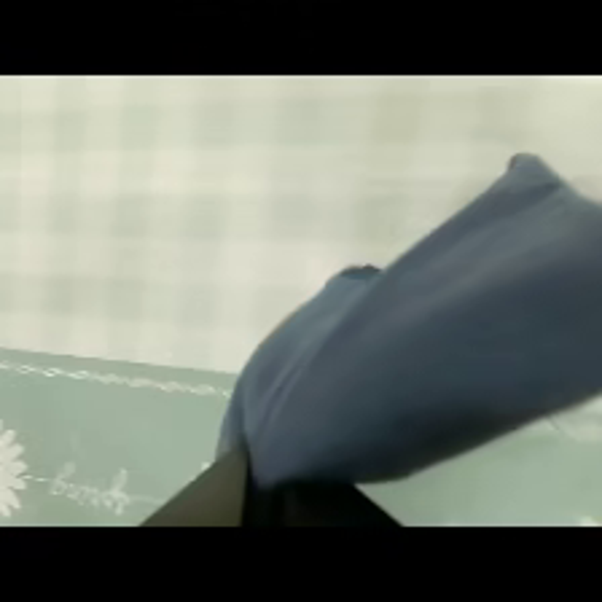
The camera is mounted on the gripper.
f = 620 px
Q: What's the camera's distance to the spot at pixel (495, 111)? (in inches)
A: 18
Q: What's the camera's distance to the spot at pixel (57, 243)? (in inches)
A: 25
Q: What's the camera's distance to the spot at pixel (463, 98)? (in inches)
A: 18
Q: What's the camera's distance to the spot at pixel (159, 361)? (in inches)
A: 23
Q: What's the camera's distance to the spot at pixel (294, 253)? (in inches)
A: 21
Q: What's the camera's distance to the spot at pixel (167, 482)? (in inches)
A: 24
